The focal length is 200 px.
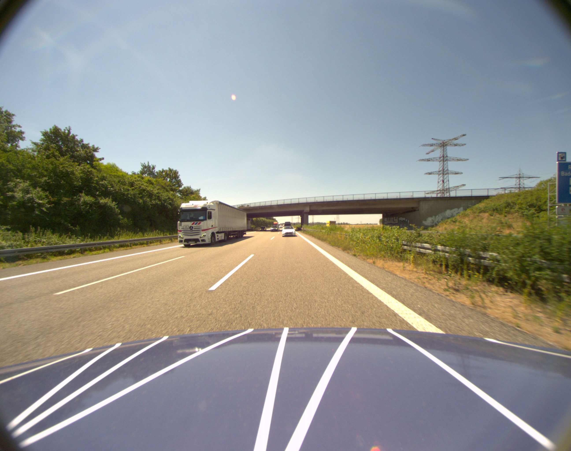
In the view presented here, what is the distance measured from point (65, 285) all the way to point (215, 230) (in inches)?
469

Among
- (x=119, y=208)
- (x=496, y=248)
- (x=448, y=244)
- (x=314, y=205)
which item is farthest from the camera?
(x=314, y=205)

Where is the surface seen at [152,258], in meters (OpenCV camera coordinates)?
(-7.60, 1.73, 11.38)

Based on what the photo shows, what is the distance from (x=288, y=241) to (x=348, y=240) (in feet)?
25.7

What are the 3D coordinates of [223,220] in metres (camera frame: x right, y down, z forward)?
(-6.40, -0.77, 20.16)

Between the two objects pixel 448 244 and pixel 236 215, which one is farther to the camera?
pixel 236 215

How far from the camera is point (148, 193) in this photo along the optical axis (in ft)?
85.3

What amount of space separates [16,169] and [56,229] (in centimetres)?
516

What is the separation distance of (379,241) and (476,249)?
479 centimetres

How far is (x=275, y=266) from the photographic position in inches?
321

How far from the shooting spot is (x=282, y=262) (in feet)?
29.2

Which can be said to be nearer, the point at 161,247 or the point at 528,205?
the point at 161,247

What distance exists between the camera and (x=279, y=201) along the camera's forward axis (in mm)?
54722

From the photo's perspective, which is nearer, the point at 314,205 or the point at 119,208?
the point at 119,208

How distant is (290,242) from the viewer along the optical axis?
1902 centimetres

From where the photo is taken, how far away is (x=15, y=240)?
11666 millimetres

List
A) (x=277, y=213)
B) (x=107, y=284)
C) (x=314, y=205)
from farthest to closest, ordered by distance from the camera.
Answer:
(x=277, y=213) → (x=314, y=205) → (x=107, y=284)

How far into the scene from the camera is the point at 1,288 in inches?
241

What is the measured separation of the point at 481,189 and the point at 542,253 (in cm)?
4476

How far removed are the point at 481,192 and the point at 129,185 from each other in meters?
55.3

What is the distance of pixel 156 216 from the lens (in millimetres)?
26738

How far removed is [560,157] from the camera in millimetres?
17648

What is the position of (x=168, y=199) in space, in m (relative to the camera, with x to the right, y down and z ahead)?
(-17.38, -4.08, 29.43)
